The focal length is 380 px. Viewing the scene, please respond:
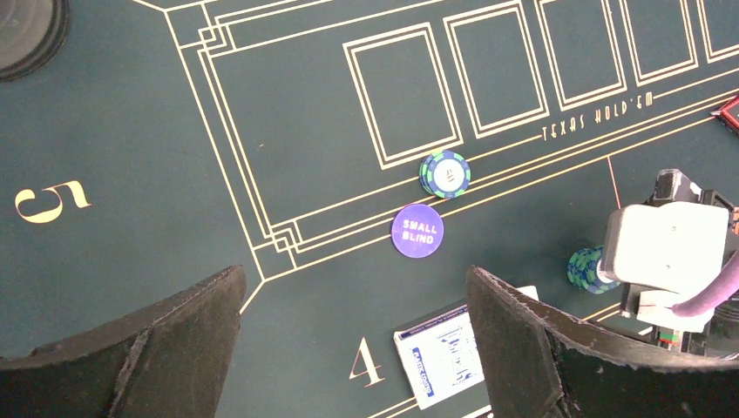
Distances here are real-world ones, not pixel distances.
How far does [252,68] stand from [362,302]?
212mm

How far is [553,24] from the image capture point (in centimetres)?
34.4

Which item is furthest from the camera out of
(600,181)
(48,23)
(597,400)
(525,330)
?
(600,181)

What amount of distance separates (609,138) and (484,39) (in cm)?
16.0

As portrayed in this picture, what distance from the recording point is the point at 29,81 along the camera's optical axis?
261mm

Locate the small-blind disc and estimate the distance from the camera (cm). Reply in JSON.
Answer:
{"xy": [417, 230], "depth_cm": 32.7}

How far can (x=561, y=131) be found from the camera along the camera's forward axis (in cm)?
35.4

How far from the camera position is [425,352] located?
0.32 metres

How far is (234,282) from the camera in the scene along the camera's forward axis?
136 millimetres

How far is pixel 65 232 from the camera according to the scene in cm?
27.3

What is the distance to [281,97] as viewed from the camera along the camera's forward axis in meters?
0.30

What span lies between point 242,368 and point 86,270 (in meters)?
0.14

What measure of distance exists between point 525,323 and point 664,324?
0.503 feet

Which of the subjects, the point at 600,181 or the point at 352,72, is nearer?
the point at 352,72

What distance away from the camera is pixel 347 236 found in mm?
317

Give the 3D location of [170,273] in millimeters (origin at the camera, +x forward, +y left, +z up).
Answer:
(290, 160, -48)

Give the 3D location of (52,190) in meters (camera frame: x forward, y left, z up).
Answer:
(0.269, 0.235, 0.016)

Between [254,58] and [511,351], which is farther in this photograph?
[254,58]
